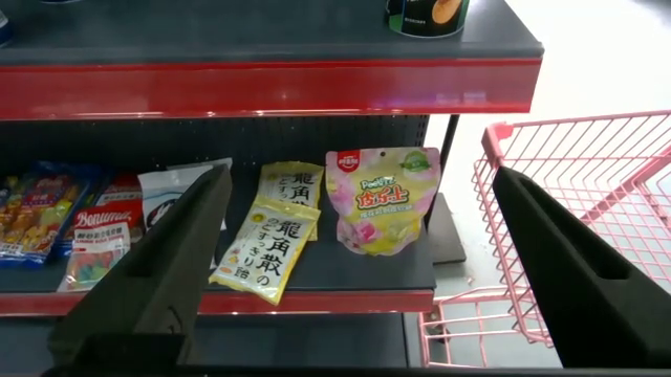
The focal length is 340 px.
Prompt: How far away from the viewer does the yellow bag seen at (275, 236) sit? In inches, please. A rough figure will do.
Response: 24 inches

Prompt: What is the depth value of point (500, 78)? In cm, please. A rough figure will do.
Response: 25 centimetres

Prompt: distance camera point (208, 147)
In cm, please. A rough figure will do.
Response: 72 centimetres

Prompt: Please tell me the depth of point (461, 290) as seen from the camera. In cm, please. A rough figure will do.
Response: 109 centimetres

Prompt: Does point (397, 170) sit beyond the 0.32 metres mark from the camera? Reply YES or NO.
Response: YES

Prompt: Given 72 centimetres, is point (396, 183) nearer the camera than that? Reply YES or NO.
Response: YES

